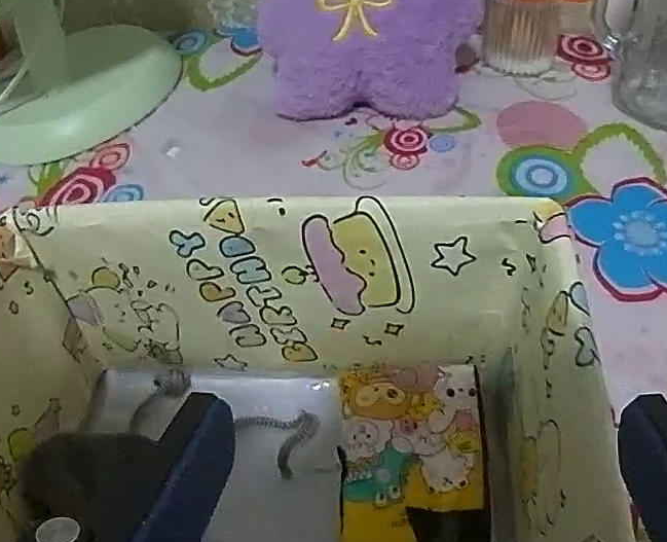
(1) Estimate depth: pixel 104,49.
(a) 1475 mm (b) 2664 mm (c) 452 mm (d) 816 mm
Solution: (c)
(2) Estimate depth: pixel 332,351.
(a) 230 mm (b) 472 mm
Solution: (a)
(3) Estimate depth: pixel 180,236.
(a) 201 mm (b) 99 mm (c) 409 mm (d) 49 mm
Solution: (a)
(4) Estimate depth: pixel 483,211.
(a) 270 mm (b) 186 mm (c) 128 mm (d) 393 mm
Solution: (b)
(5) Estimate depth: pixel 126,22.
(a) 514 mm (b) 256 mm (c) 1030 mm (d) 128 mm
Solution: (a)
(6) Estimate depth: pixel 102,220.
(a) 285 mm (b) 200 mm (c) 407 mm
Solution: (b)
